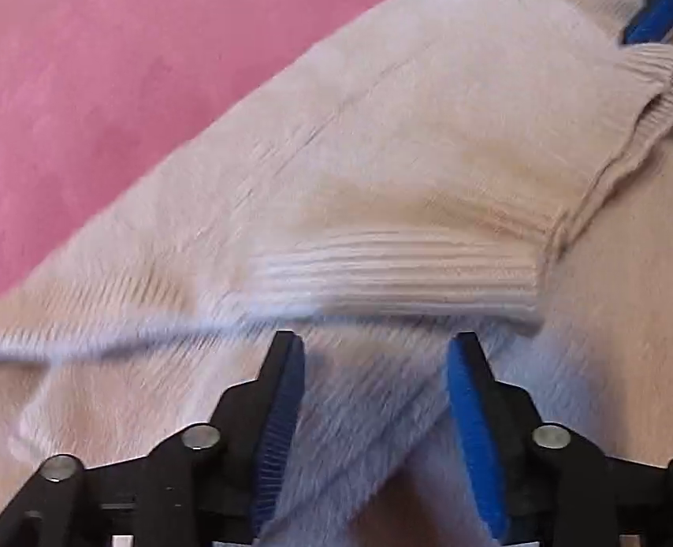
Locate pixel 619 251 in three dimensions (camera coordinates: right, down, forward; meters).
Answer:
(0.098, -0.006, 0.146)

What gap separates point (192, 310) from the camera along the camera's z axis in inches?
6.13

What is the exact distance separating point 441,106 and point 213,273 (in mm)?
105

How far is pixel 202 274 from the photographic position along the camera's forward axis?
162 mm

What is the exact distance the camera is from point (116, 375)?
6.20 inches

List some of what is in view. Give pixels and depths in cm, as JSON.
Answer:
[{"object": "pale pink knitted sweater", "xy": [413, 157], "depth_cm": 16.4}, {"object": "pink bedspread", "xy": [58, 79], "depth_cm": 27.8}]

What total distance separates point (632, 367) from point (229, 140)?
178 mm

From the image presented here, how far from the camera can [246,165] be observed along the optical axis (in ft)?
0.606

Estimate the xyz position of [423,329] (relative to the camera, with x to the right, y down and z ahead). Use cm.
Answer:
(2.5, 1.7, 13.9)

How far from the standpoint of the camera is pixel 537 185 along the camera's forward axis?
150mm

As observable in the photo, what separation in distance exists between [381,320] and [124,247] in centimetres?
10.8

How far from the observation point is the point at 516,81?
172 millimetres

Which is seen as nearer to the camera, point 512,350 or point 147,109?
point 512,350

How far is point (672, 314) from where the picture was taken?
0.439 ft

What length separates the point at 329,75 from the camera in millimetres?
203

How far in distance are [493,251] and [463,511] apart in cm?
7.8

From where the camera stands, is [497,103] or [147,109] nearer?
[497,103]
